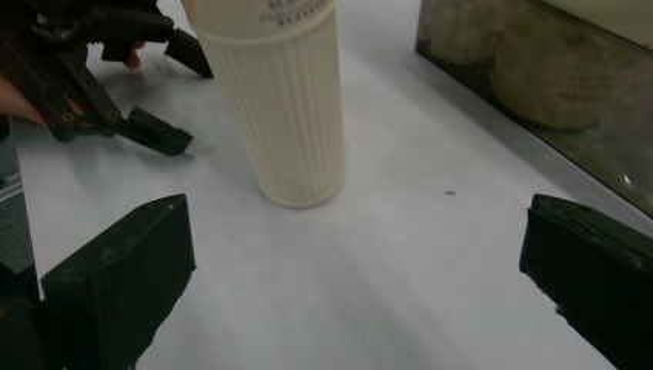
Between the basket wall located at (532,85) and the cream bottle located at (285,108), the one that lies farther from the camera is the basket wall.
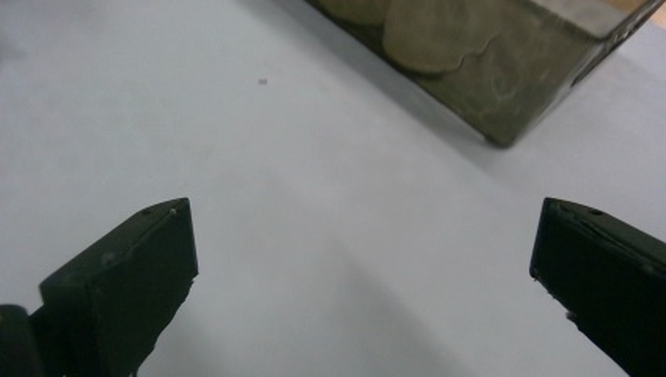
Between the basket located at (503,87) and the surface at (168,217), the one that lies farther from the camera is the basket located at (503,87).
